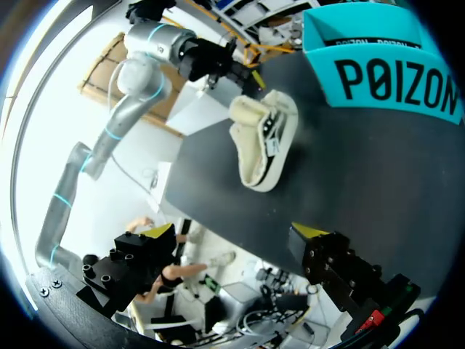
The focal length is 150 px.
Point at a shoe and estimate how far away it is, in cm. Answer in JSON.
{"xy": [262, 132], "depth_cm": 28.2}
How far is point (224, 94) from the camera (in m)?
0.497
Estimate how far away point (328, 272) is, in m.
0.050
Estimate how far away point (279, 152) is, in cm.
31.4
